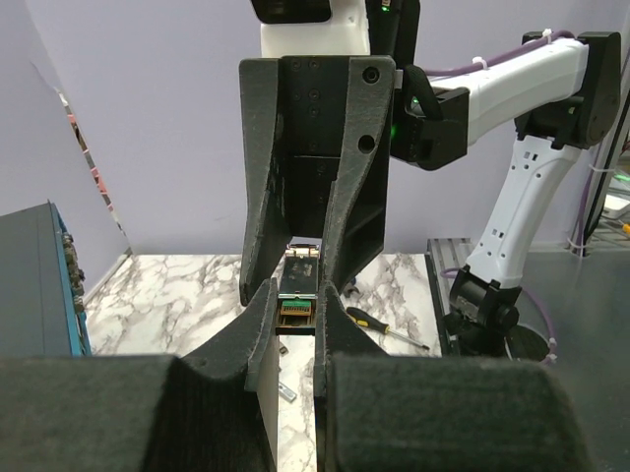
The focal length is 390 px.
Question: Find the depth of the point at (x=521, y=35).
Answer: 64.0 centimetres

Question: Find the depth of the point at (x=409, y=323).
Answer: 68.0 centimetres

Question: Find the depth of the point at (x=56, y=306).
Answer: 30.6 centimetres

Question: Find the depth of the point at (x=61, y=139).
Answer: 79.3 centimetres

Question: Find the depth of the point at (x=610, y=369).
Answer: 56.0 centimetres

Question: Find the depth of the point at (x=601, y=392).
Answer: 53.0 centimetres

